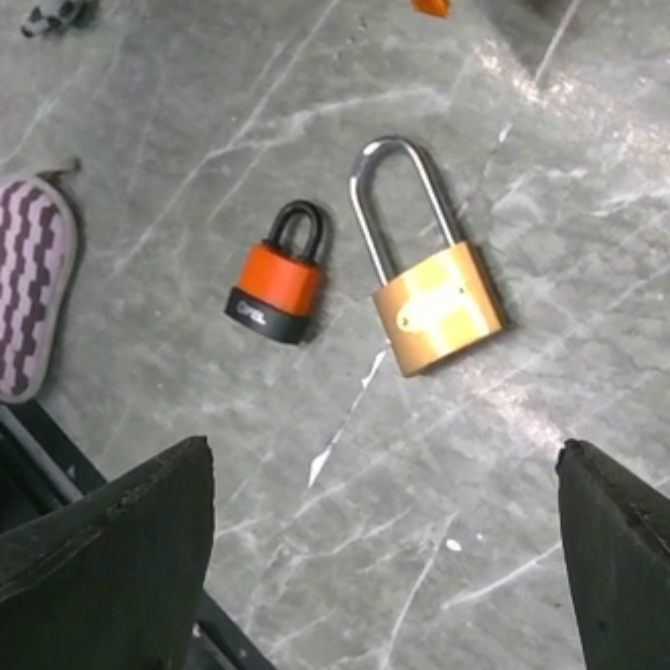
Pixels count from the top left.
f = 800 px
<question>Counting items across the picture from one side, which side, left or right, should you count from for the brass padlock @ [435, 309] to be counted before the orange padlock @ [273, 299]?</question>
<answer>right</answer>
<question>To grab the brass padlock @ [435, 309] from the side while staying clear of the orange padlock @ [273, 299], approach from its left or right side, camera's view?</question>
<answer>right</answer>
